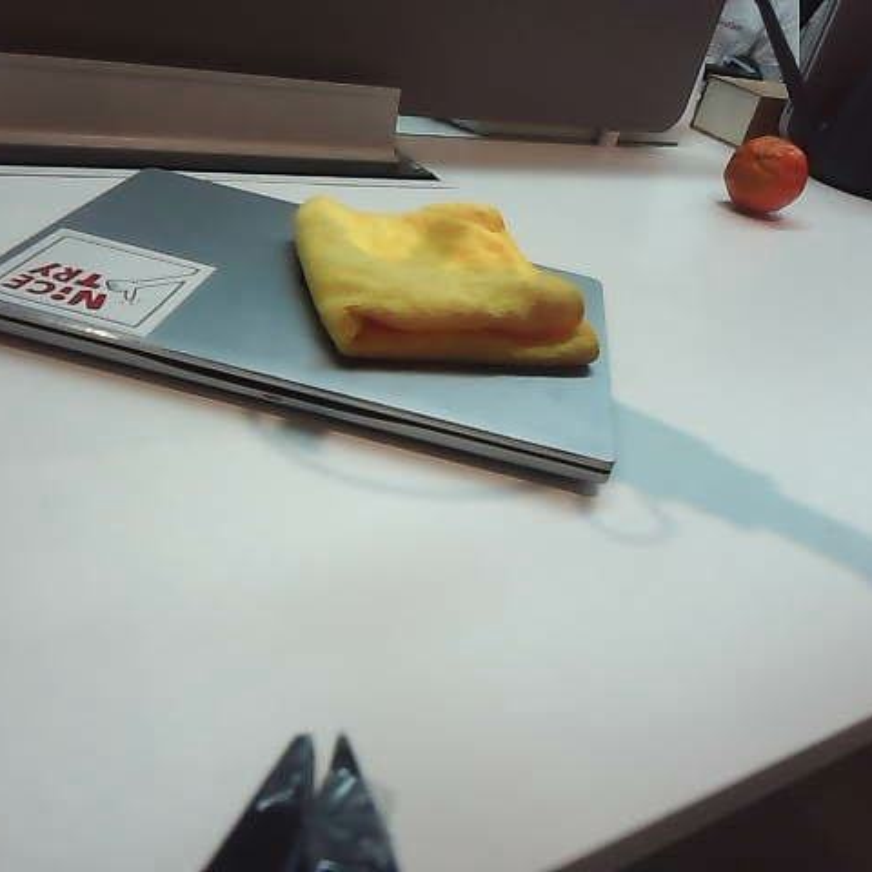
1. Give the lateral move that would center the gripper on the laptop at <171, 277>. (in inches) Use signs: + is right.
-4.7
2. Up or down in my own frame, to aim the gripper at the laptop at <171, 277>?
down
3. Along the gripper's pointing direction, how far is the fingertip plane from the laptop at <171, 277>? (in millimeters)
365
